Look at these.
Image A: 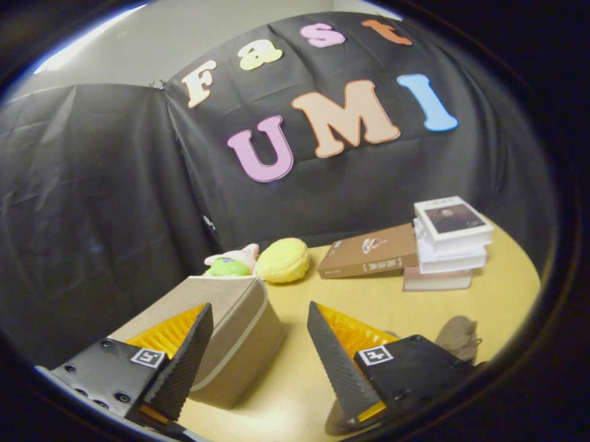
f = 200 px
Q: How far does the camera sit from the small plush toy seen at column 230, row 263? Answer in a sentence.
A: The small plush toy seen at column 230, row 263 sits about 584 mm away.
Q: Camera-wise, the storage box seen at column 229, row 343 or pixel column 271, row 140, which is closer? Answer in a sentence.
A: That's the storage box seen at column 229, row 343.
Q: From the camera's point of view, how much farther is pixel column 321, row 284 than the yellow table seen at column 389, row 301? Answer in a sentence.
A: Pixel column 321, row 284 is 134 mm farther back.
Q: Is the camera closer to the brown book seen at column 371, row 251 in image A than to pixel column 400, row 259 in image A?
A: no
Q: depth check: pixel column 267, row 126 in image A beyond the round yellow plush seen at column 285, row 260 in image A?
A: yes
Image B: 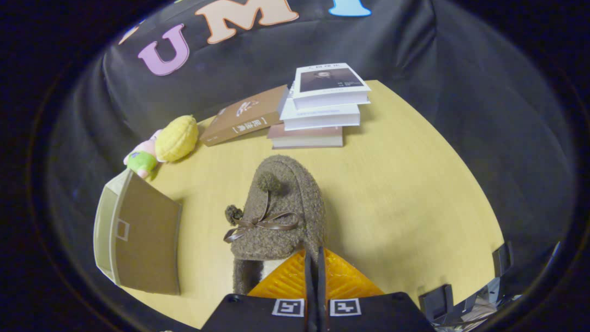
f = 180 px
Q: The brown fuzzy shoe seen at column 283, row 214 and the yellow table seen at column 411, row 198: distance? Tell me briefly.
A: Around 246 mm, point to point.
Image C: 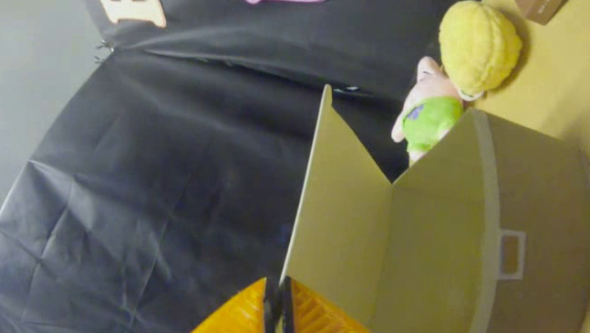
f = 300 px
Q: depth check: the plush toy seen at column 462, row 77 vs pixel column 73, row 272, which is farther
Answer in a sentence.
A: My answer is pixel column 73, row 272.
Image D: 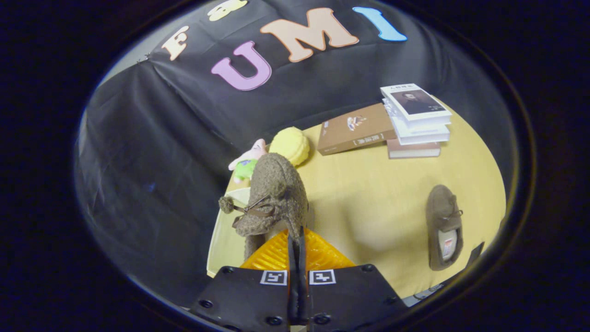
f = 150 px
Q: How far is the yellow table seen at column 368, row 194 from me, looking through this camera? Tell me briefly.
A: About 368 mm.
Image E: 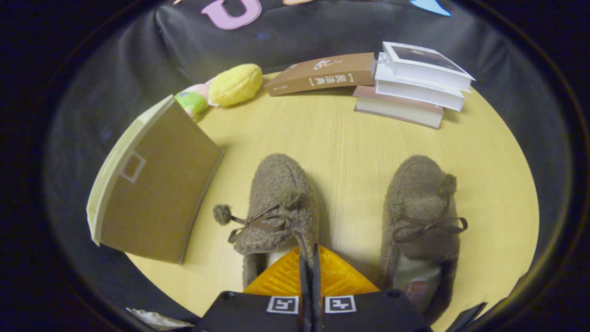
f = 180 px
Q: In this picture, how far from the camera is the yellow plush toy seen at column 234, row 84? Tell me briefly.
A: Looks like 396 mm.
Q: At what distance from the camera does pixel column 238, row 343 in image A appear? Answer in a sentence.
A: Its depth is about 229 mm.
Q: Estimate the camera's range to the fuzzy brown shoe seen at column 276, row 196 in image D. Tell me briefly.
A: Roughly 139 mm.
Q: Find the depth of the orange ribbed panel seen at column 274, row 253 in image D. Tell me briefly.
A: Roughly 94 mm from the viewpoint.
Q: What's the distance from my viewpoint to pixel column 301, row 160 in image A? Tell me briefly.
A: 801 mm or so.
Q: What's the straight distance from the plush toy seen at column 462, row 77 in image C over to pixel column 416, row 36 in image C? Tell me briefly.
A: Best guess: 439 mm.
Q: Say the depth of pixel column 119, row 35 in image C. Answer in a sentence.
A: Pixel column 119, row 35 in image C sits about 1027 mm away.
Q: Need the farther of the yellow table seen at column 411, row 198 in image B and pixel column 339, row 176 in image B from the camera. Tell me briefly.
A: Farther: pixel column 339, row 176 in image B
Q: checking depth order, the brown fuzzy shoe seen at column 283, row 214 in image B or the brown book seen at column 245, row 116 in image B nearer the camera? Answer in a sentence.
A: The brown fuzzy shoe is the nearer one.
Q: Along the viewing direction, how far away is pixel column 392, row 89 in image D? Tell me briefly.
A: Looks like 410 mm.
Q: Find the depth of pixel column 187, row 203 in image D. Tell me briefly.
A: Around 623 mm.
